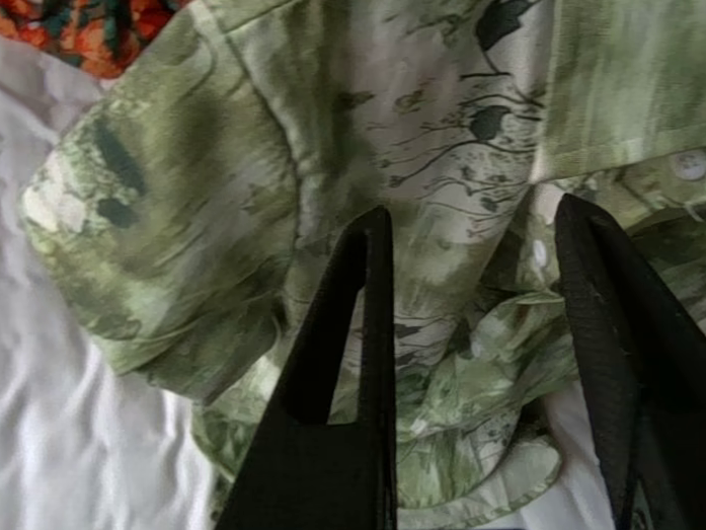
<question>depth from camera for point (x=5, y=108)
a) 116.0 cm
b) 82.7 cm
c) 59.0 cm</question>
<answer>b) 82.7 cm</answer>
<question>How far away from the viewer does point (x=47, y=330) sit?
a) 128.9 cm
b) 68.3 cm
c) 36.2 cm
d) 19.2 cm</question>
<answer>b) 68.3 cm</answer>
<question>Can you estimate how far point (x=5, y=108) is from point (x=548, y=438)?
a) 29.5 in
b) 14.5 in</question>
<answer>a) 29.5 in</answer>
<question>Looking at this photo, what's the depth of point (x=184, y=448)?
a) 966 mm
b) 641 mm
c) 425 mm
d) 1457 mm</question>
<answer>b) 641 mm</answer>
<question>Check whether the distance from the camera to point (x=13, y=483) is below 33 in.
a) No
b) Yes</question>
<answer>b) Yes</answer>
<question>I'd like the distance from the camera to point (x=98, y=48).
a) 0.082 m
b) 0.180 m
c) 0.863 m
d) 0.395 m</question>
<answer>c) 0.863 m</answer>
